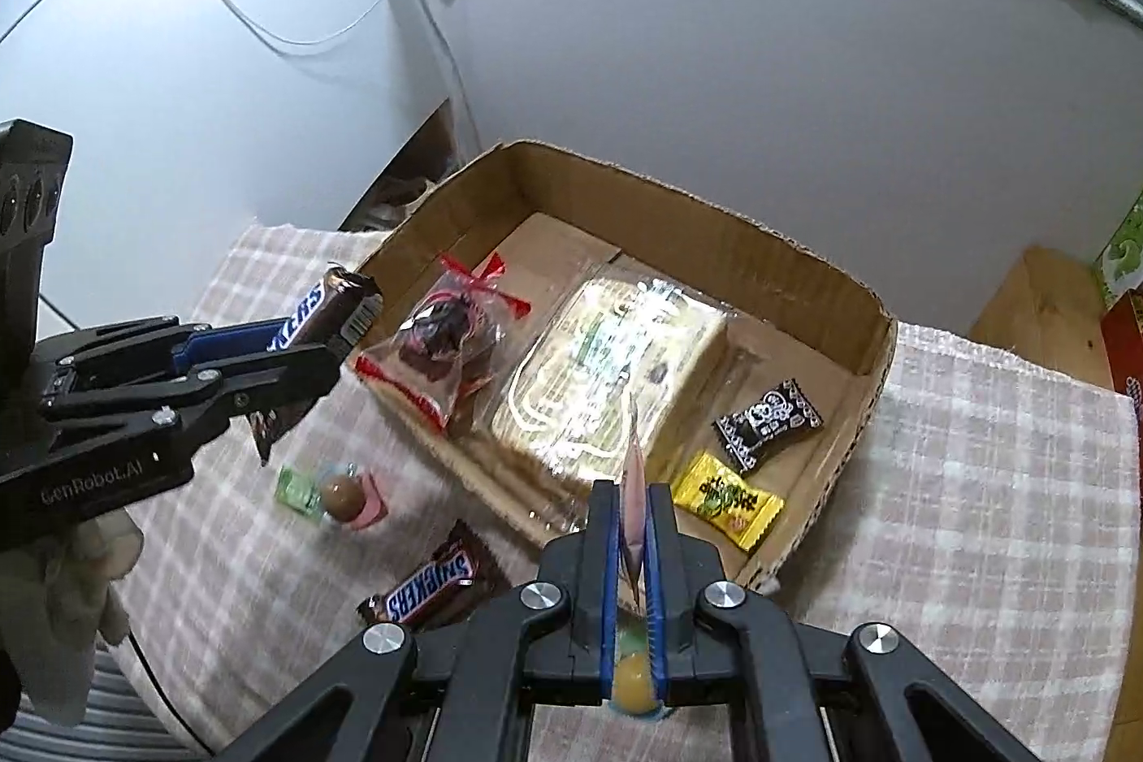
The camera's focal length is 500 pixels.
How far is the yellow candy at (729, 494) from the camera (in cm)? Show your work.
Actual span: about 2.6 cm
Opposite edges: (709, 524), (741, 478)
Apparent span = sqrt((741 - 709)^2 + (524 - 478)^2) = 56 px
Distance from the camera = focal length * actual span / apparent span = 500 * 2.6 / 56 = 23.2 cm
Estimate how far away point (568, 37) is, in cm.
57.7
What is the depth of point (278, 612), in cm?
22.3
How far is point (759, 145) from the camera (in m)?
0.644
